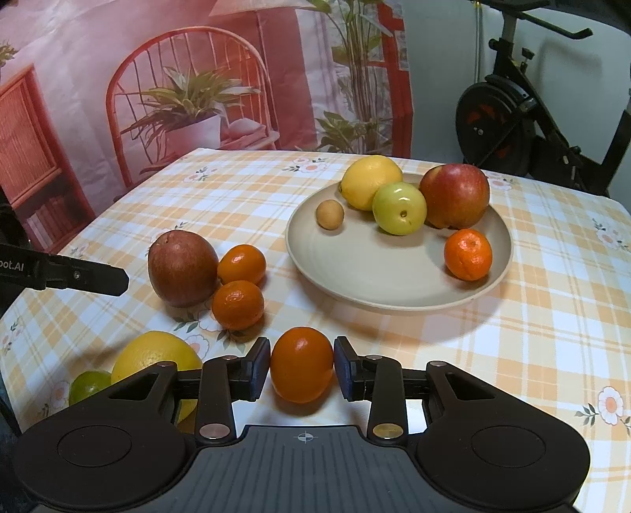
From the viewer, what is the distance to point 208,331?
0.215 m

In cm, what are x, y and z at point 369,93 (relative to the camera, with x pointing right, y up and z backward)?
(20.4, 55.6, -75.7)

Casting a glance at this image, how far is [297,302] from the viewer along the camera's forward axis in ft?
0.733

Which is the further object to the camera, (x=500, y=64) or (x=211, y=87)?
(x=500, y=64)

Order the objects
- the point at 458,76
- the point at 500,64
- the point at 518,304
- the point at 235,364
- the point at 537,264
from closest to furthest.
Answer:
1. the point at 235,364
2. the point at 518,304
3. the point at 537,264
4. the point at 500,64
5. the point at 458,76

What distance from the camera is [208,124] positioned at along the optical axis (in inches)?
24.50

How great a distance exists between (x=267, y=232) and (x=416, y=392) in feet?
0.797

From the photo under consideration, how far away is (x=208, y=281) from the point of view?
22.2 cm

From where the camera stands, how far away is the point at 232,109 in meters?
0.631

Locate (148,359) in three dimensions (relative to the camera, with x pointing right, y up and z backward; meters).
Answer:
(-0.085, -0.046, -0.142)

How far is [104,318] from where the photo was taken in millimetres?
245

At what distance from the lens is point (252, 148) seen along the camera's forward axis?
0.718m

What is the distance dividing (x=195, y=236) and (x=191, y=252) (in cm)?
1.7

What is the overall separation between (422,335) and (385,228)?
4.00 inches

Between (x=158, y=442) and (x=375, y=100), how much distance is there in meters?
0.966

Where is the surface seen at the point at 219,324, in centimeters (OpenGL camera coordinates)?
(-6.4, -3.7, -21.9)

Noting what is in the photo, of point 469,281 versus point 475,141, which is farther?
point 475,141

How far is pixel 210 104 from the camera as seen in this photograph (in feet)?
1.961

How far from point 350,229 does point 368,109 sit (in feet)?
2.351

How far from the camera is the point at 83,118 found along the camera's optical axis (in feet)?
1.489

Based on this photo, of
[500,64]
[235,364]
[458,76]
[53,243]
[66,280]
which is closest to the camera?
[235,364]

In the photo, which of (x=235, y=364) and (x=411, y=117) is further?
(x=411, y=117)

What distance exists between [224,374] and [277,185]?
0.329 m
